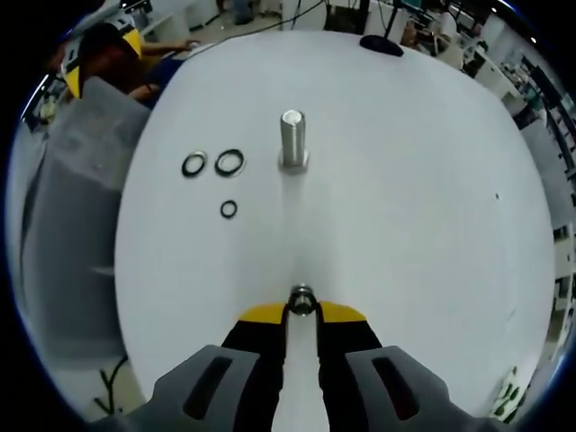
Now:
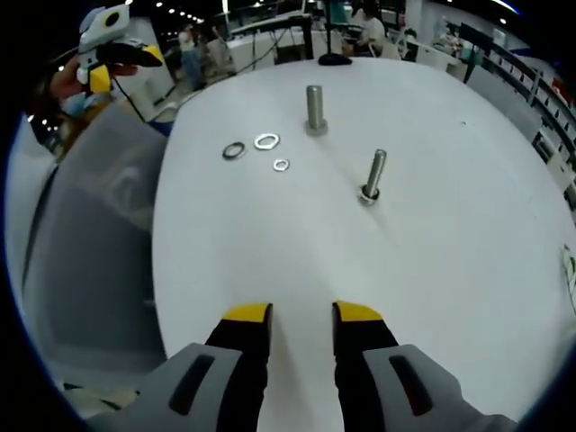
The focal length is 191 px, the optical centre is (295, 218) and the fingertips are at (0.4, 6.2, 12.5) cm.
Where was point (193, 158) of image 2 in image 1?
[158, 158]
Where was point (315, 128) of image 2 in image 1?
[290, 165]
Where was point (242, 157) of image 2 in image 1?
[198, 178]
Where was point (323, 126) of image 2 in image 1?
[300, 165]
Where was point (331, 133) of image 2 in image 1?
[311, 172]
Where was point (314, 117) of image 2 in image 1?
[291, 153]
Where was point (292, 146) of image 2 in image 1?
[256, 179]
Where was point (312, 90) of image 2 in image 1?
[291, 124]
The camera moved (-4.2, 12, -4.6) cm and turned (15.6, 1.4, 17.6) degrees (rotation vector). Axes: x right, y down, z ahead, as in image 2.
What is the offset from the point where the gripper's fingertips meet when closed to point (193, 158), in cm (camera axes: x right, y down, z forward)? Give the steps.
In image 1: (158, 158)
Lens distortion: large, but it mostly cancels out here
Corrected for the turn = (158, 158) rotated by (-15.6, -1.4, -17.6) degrees = (149, 255)
Shift in y = 255 - 158 = 97 px
Pixels from centre = 255 - 218 = 37 px
Depth = (focal length · move down - pixels from centre · move ahead) / shift = (191 · 12 - 37 · (-4.6)) / 97 = (2292 - (-170.2)) / 97 = 2462.2 / 97 = 25.4 cm
Right of the camera ≈ -15.7 cm
Down from the camera ≈ -9.2 cm
Offset = (right, down, depth) - fingertips = (-15.7, -9.2, 25.4) - (0.4, 6.2, 12.5) = (-16.1, -15.4, 12.9) cm
Between the fingers? no
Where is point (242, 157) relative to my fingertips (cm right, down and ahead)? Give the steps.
In image 1: (198, 178)
Lens distortion: large, but it mostly cancels out here
Corrected for the turn = (198, 178) rotated by (-15.6, -1.4, -17.6) degrees = (192, 262)
Shift in y = 262 - 157 = 105 px
Pixels from centre = 262 - 218 = 44 px
Depth = (focal length · move down - pixels from centre · move ahead) / shift = (191 · 12 - 44 · (-4.6)) / 105 = (2292 - (-202.4)) / 105 = 2494.4 / 105 = 23.8 cm
Right of the camera ≈ -6.9 cm
Down from the camera ≈ -8.0 cm
Offset = (right, down, depth) - fingertips = (-6.9, -8.0, 23.8) - (0.4, 6.2, 12.5) = (-7.3, -14.2, 11.3) cm
Between the fingers? no
